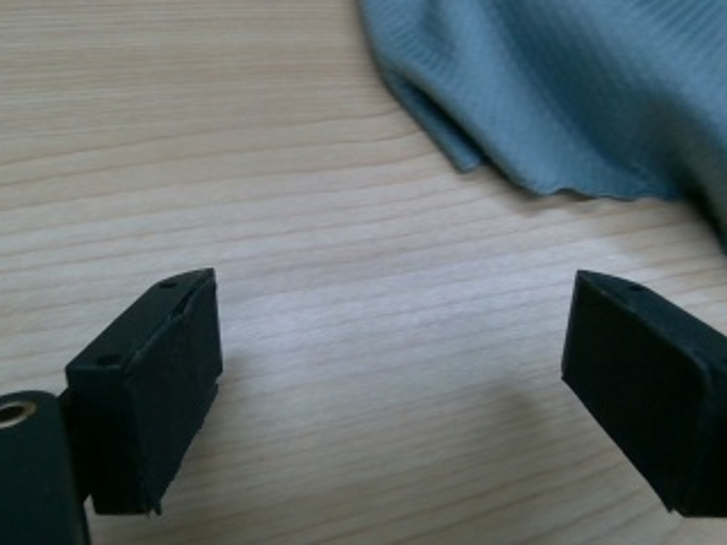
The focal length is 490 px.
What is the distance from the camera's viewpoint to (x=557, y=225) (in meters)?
0.136

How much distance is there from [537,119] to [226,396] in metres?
0.115

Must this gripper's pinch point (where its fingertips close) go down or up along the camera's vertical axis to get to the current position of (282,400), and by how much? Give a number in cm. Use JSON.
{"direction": "down", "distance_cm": 2.0}

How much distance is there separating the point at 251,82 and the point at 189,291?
3.77 inches

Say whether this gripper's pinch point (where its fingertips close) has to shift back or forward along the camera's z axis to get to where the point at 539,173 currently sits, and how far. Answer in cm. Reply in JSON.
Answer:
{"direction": "forward", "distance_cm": 2.5}

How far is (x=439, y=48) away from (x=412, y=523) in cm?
12.6

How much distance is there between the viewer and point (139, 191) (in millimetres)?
128

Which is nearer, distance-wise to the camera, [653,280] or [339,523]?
[339,523]

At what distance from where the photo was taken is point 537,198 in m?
0.140

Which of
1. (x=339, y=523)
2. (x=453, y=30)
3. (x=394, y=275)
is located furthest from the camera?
(x=453, y=30)

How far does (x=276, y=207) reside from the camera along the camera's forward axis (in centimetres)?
13.0

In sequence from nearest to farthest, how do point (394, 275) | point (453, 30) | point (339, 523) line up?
point (339, 523), point (394, 275), point (453, 30)

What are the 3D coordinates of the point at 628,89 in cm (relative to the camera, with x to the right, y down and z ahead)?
(7.0, -4.8, 13.2)

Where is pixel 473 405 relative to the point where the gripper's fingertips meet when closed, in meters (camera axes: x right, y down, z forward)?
(0.019, 0.022, -0.005)

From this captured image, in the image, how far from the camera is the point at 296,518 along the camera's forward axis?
3.71 inches

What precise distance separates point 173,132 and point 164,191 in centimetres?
2.1

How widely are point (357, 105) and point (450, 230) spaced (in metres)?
0.051

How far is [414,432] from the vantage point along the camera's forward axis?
105 millimetres

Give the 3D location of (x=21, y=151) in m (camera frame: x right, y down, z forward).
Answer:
(-0.094, -0.033, 0.131)

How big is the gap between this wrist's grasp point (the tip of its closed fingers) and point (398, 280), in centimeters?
1.1

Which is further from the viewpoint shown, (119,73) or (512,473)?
(119,73)

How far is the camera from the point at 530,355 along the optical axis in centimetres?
11.6

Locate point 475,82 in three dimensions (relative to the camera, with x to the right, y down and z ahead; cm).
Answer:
(3.2, -5.5, 14.3)

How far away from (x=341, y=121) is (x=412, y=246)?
47mm

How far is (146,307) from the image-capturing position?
0.075m

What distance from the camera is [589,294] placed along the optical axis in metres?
0.087

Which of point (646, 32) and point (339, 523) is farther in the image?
point (646, 32)
